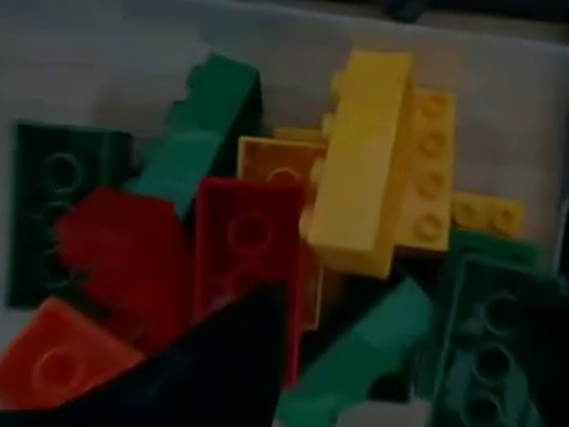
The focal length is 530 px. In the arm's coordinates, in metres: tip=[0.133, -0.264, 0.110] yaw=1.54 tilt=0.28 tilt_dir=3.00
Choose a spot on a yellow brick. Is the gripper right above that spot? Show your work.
Yellow brick: pixel (424, 227)
Where the gripper would land: (390, 261)
Gap right in the image ≈ 0.015 m
Gap up in the image ≈ 0.006 m
Image right, in the arm's axes = (cos(yaw), sin(yaw)) = (cos(1.54), sin(1.54)) = (0.031, 1.000)
Image up, in the arm's axes = (-sin(yaw), cos(yaw)) = (-1.000, 0.031)
Move = gap right * image right + gap up * image up = 0.015 * (0.031, 1.000) + 0.006 * (-1.000, 0.031) = (-0.006, 0.015) m
New position = tip + move = (0.133, -0.264) + (-0.006, 0.015) = (0.127, -0.249) m
Length of the move = sqrt((-0.006)^2 + 0.015^2) = 0.016 m
Lined up (within 0.02 m)? 0.016 < 0.02, so yes
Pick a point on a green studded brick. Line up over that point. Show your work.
Green studded brick: pixel (71, 159)
Where the gripper would land: (390, 261)
Gap right in the image ≈ -0.103 m
Gap up in the image ≈ 0.029 m
Image right, in the arm's axes = (cos(yaw), sin(yaw)) = (cos(1.54), sin(1.54)) = (0.031, 1.000)
Image up, in the arm's axes = (-sin(yaw), cos(yaw)) = (-1.000, 0.031)
Move = gap right * image right + gap up * image up = -0.103 * (0.031, 1.000) + 0.029 * (-1.000, 0.031) = (-0.032, -0.102) m
New position = tip + move = (0.133, -0.264) + (-0.032, -0.102) = (0.101, -0.366) m
Length of the move = sqrt((-0.032)^2 + (-0.102)^2) = 0.107 m
Already lined up (within 0.02 m)? 0.107 >= 0.02, so no
